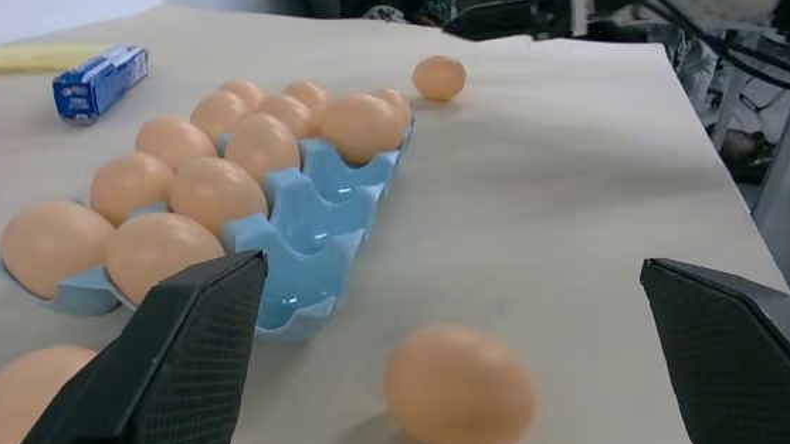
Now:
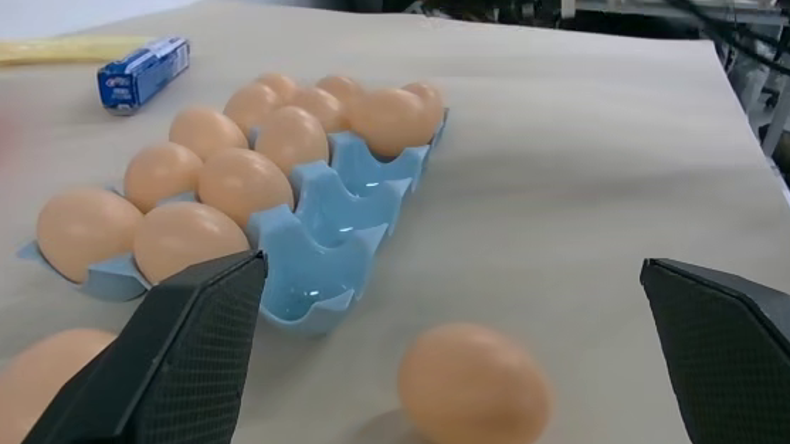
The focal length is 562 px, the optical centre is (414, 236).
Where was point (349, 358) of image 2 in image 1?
[332, 364]
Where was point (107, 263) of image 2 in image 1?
[79, 277]
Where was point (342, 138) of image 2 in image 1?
[312, 145]
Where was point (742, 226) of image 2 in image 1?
[702, 222]
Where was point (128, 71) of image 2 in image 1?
[85, 80]
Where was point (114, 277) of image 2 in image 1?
[86, 291]
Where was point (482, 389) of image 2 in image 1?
[470, 388]
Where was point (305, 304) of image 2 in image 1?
[284, 312]
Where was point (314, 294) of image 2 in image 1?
[293, 301]
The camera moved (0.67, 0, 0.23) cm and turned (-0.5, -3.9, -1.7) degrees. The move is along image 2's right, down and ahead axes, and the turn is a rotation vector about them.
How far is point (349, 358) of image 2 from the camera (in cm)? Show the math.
In image 1: (332, 364)
Lens distortion: small
Corrected for the turn = (332, 364) rotated by (0.5, 3.9, 1.7) degrees = (367, 356)
Disparity in x = 367 - 349 = 18 px
Pixels from centre = 367 - 414 = -47 px
Depth = (focal length * move right - pixels from centre * move ahead) / disparity = (562 * 0.67 - (-47) * 0.23) / 18 = (376.54 - (-10.81)) / 18 = 387.35 / 18 = 21.5 cm
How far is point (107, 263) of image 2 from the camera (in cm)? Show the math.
In image 1: (79, 277)
Lens distortion: small
Corrected for the turn = (79, 277) rotated by (0.5, 3.9, 1.7) degrees = (128, 262)
Disparity in x = 128 - 107 = 21 px
Pixels from centre = 128 - 414 = -286 px
Depth = (focal length * move right - pixels from centre * move ahead) / disparity = (562 * 0.67 - (-286) * 0.23) / 21 = (376.54 - (-65.78)) / 21 = 442.32 / 21 = 21.1 cm
